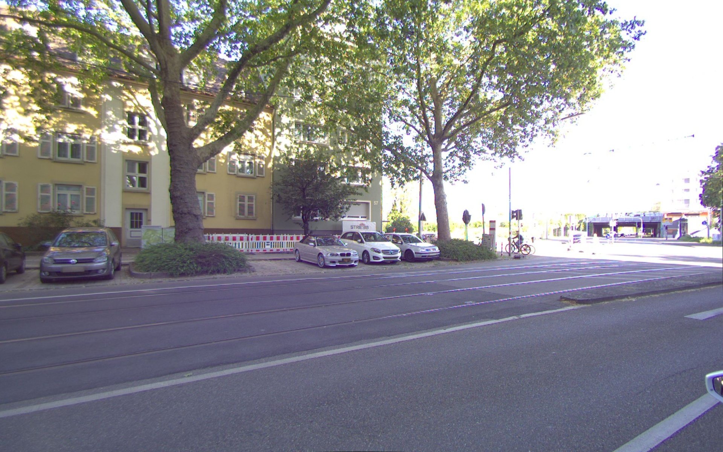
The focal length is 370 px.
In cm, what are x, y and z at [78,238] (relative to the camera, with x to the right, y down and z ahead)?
(-972, 32, 1262)

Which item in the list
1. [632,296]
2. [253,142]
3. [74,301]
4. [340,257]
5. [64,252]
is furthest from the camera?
[253,142]

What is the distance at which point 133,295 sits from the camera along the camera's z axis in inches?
307

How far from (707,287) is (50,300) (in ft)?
49.9

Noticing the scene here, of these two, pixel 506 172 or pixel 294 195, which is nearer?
pixel 506 172

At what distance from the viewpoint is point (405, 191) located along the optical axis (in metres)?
64.4

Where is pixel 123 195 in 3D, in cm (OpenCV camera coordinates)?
(-1482, -198, 2281)

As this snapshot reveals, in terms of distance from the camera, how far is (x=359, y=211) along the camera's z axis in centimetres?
3222

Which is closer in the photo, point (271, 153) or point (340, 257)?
point (340, 257)

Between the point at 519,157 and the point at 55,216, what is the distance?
28885mm

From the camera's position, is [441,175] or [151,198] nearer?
[151,198]

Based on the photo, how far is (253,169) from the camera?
27.3m

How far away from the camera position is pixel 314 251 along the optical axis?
16.4m

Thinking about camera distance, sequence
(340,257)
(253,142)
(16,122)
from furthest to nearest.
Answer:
(253,142) → (16,122) → (340,257)

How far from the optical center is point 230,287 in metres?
8.93

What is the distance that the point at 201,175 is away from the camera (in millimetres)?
25392

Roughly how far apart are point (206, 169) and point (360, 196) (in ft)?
40.4

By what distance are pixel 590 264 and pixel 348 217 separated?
19.2 metres

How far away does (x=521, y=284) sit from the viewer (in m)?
9.74

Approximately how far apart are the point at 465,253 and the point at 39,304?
17.7 metres

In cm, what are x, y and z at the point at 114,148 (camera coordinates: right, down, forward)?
(-1516, -466, 2253)

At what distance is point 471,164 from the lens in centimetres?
2654

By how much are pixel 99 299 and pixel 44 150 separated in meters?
19.3
